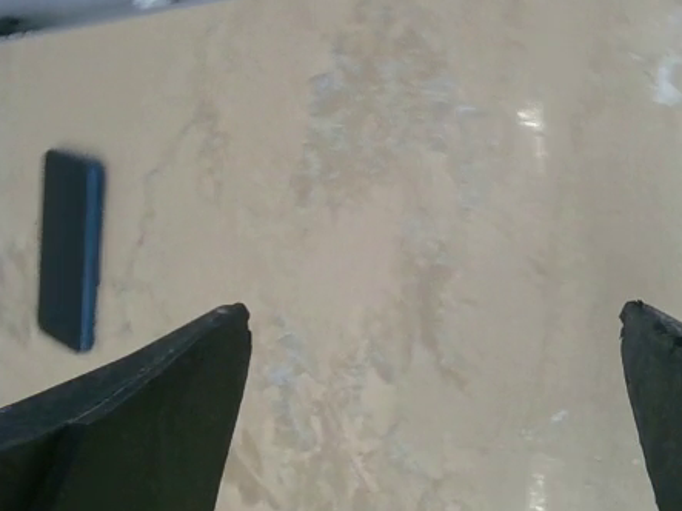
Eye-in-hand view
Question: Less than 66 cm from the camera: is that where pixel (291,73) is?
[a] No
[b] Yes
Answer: b

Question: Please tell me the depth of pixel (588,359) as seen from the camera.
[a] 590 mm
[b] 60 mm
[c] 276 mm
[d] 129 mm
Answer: c

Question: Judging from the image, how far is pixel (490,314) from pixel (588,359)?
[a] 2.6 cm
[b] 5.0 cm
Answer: b

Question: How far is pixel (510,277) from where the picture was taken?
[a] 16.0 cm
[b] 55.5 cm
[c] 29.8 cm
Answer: c

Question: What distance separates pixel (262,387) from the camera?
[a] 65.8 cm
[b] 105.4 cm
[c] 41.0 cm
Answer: c

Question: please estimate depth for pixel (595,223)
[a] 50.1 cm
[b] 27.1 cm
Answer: b

